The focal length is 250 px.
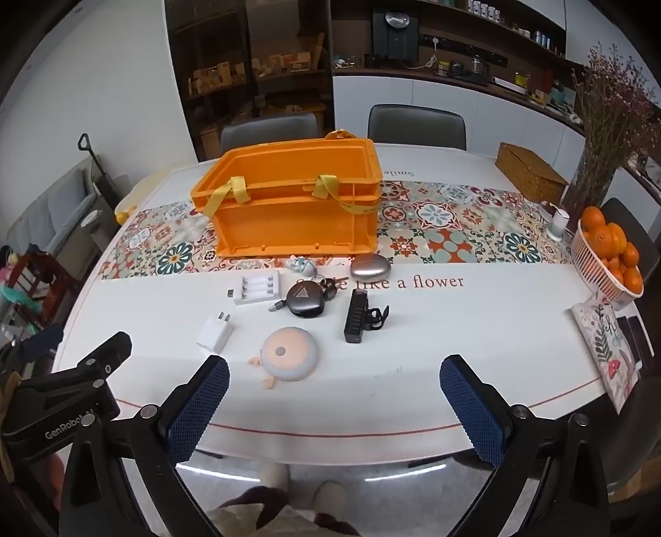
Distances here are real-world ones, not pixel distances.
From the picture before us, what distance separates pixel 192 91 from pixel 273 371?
1572 mm

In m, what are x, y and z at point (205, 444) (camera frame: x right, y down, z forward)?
(-0.162, 0.199, 0.243)

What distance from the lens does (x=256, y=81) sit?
976 millimetres

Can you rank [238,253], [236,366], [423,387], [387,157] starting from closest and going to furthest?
1. [423,387]
2. [236,366]
3. [238,253]
4. [387,157]

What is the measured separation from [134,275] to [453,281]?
0.642 m

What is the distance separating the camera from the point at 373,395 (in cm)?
28.5

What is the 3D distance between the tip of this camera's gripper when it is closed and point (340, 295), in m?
0.252

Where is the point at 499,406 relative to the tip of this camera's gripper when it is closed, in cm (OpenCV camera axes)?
(5.7, 0.7, -6.0)

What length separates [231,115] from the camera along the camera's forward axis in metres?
1.245

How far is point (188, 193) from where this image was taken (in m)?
0.644

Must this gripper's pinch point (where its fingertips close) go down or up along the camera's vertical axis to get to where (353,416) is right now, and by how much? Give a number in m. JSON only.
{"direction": "down", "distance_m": 0.117}

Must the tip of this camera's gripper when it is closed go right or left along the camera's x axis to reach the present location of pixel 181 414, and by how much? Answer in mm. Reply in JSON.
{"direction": "left", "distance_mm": 55}

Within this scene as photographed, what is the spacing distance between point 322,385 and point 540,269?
47.7 centimetres

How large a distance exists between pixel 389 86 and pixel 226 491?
1.933m

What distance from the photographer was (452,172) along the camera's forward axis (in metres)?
0.641

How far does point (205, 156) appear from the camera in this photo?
1.305m

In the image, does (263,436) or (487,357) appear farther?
(487,357)

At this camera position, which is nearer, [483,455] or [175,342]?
[483,455]

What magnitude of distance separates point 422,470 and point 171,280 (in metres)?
1.038

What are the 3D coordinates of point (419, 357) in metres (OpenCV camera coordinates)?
(0.111, 0.095, 0.312)

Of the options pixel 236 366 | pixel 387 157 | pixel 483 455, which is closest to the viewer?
pixel 483 455

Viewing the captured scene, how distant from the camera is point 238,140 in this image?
78.4 cm

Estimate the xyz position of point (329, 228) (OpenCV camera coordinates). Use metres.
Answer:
(-0.009, -0.089, 0.400)

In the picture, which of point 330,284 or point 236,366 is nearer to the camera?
point 236,366

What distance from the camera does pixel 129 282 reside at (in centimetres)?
42.4

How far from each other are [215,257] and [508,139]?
164.2 centimetres

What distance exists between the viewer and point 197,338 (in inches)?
12.56
